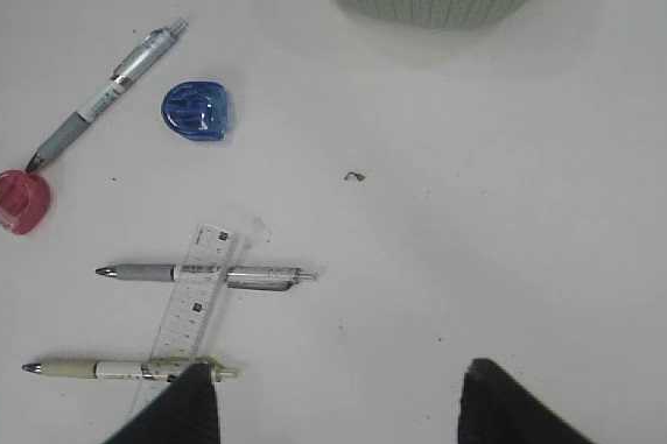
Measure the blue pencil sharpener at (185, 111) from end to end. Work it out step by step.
True size ≈ 4.2 cm
Endpoints: (161, 111), (226, 111)
Size in the image = 226 - 161 = 65 px
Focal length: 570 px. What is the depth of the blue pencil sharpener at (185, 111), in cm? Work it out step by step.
Distance from the camera = focal length × true size / size in the image = 570 × 4.2 / 65 = 36.8 cm
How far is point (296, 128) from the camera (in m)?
0.385
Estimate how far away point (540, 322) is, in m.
0.364
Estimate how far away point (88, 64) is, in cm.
40.3
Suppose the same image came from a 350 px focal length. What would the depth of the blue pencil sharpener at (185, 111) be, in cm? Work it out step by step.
Distance from the camera = focal length × true size / size in the image = 350 × 4.2 / 65 = 22.6 cm
